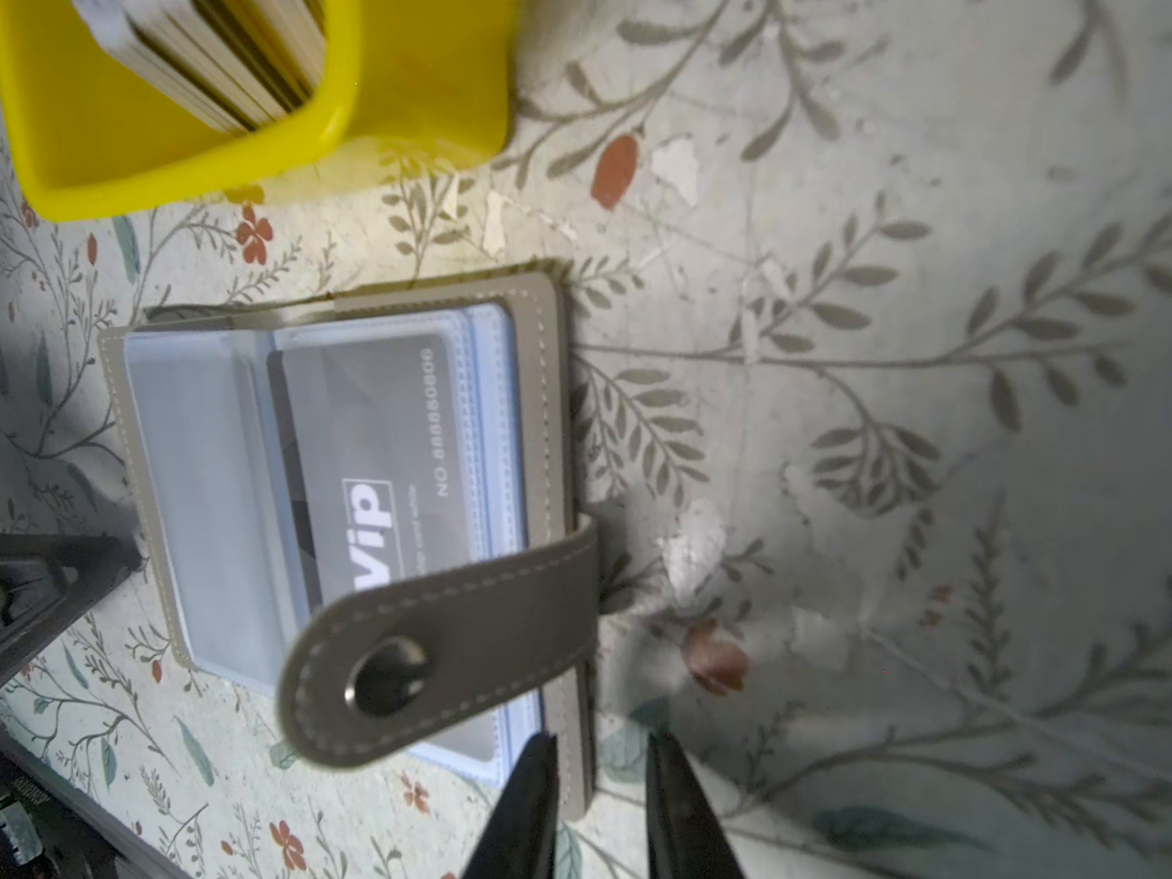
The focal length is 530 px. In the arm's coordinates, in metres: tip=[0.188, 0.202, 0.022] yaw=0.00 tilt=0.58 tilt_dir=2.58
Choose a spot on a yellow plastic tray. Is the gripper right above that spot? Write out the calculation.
Yellow plastic tray: pixel (430, 89)
Where the gripper would land: (629, 721)
Error right in the picture ≈ -0.018 m
Error up in the picture ≈ 0.100 m
Picture right, in the arm's axes = (cos(yaw), sin(yaw)) = (cos(0.00), sin(0.00)) = (1.000, 0.000)
Picture up, in the arm's axes = (-sin(yaw), cos(yaw)) = (0.000, 1.000)
Move = error right · picture right + error up · picture up = -0.018 · (1.000, 0.000) + 0.100 · (0.000, 1.000) = (-0.018, 0.100) m
New position = tip + move = (0.188, 0.202) + (-0.018, 0.100) = (0.170, 0.302) m
Distance to move = √((-0.018)² + 0.100²) = 0.102 m
Lined up (within 0.02 m)? 0.102 ≥ 0.02, so no
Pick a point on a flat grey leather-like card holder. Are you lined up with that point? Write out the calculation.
Flat grey leather-like card holder: pixel (201, 490)
Where the gripper would land: (629, 721)
Error right in the picture ≈ -0.125 m
Error up in the picture ≈ 0.033 m
Picture right, in the arm's axes = (cos(yaw), sin(yaw)) = (cos(0.00), sin(0.00)) = (1.000, 0.000)
Picture up, in the arm's axes = (-sin(yaw), cos(yaw)) = (0.000, 1.000)
Move = error right · picture right + error up · picture up = -0.125 · (1.000, 0.000) + 0.033 · (0.000, 1.000) = (-0.125, 0.033) m
New position = tip + move = (0.188, 0.202) + (-0.125, 0.033) = (0.063, 0.235) m
Distance to move = √((-0.125)² + 0.033²) = 0.129 m
Lined up (within 0.02 m)? 0.129 ≥ 0.02, so no
